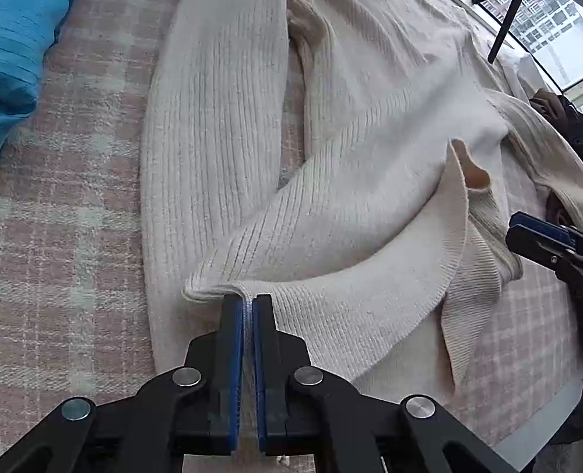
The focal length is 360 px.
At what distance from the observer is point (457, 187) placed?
0.222 metres

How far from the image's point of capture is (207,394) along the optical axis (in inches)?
2.93

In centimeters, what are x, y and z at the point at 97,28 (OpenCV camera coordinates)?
(-12.4, -13.6, 18.1)

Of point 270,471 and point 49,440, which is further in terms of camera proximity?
point 270,471

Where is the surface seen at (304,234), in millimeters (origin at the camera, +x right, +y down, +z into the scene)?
(6, -1, 165)

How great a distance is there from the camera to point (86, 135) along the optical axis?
168mm

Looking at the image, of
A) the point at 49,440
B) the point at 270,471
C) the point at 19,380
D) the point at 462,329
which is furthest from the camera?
the point at 462,329

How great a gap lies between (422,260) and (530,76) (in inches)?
23.74

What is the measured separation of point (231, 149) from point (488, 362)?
29.3cm

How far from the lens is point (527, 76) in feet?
1.725

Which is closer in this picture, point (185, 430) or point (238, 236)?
point (185, 430)

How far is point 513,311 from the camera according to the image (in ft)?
1.075

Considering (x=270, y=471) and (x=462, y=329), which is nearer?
(x=270, y=471)

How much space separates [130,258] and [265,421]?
0.127m

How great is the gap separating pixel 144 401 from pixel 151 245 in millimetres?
101

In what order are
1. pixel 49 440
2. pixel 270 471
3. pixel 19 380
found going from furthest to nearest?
pixel 270 471, pixel 19 380, pixel 49 440

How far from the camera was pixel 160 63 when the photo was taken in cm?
17.7

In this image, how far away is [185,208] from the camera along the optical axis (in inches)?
6.29

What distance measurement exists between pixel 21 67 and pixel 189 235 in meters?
0.106

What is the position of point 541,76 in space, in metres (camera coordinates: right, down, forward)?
(0.512, -0.299, 0.538)

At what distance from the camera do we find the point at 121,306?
160 mm

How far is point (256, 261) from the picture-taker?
0.151m
